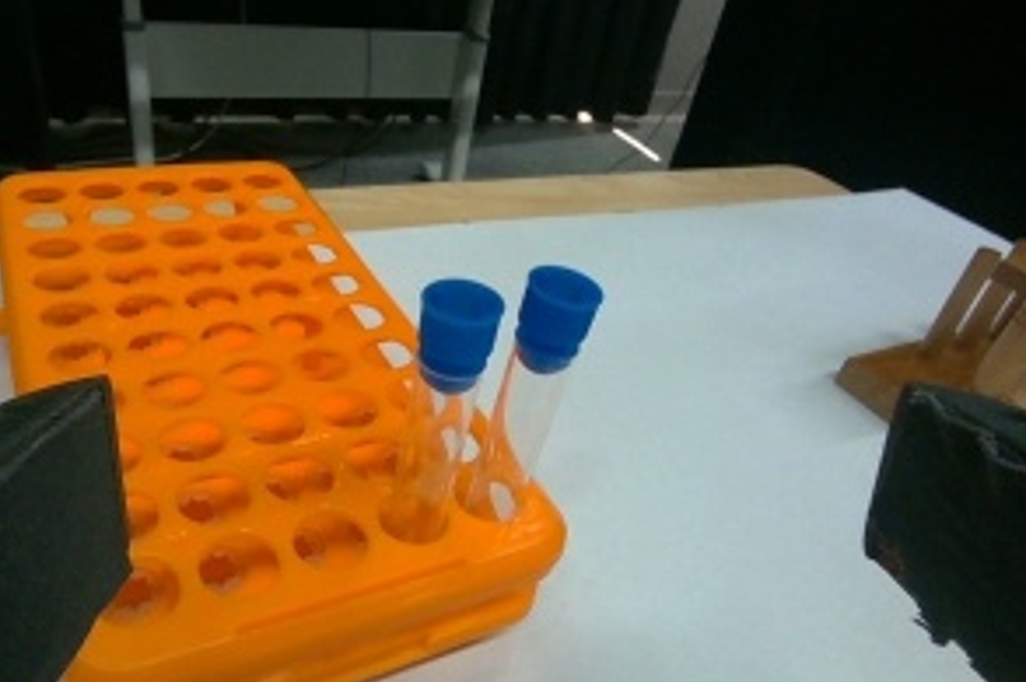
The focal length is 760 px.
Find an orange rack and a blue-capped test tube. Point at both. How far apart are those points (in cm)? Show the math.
Orange rack: at (190, 285), depth ~ 26.4 cm
Blue-capped test tube: at (562, 302), depth ~ 15.6 cm
Difference across the image ~ 11.1 cm
Depth difference = 26.4 - 15.6 = 10.8 cm
Straight-line distance = sqrt(difference across the image**2 + depth difference**2) = sqrt(11.1**2 + 10.8**2) = 15.5 cm
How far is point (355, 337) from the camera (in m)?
0.25
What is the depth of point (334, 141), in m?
2.14
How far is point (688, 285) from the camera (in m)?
0.42
